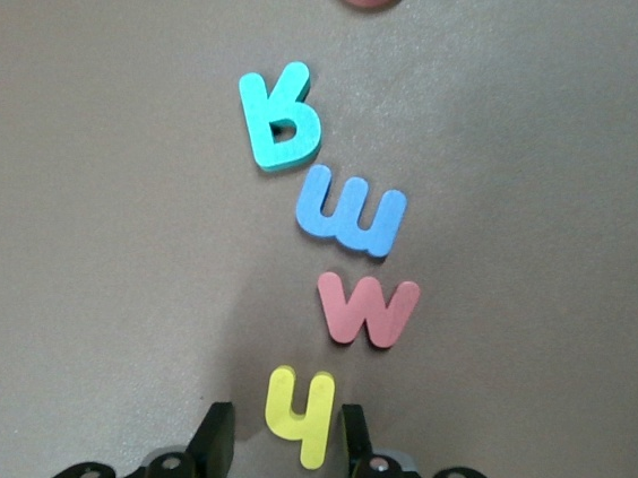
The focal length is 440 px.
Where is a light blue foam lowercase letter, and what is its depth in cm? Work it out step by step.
Location: (281, 110)
Endpoints: (274, 85), (292, 166)
Size in the image = √((292 − 274)² + (166 − 85)²) = 83 px
Real size ≈ 3.0 cm
Depth = focal length × real size / size in the image = 440 × 3.0 / 83 = 15.9 cm
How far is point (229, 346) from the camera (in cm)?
16.3
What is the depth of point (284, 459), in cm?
16.2
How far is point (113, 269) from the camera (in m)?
0.165
